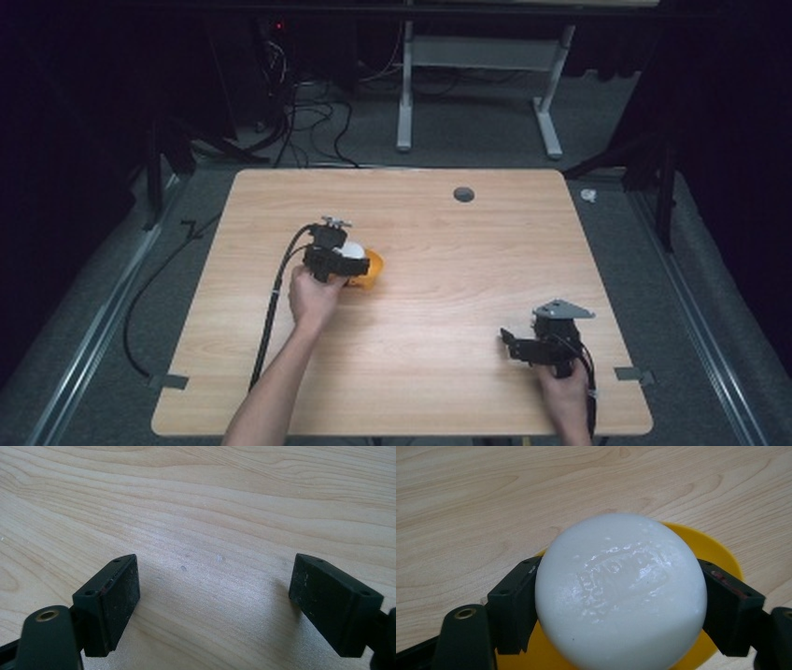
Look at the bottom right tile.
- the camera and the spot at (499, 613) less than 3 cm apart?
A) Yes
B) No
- B)
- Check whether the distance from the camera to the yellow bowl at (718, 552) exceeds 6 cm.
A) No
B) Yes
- B)
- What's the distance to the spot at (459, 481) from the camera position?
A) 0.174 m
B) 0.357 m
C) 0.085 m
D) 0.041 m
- A)
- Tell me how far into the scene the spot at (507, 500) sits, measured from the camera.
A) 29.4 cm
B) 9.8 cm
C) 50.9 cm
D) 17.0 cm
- D)
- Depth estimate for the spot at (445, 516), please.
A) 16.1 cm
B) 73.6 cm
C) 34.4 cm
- A)
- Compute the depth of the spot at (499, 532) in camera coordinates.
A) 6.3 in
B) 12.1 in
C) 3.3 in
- A)
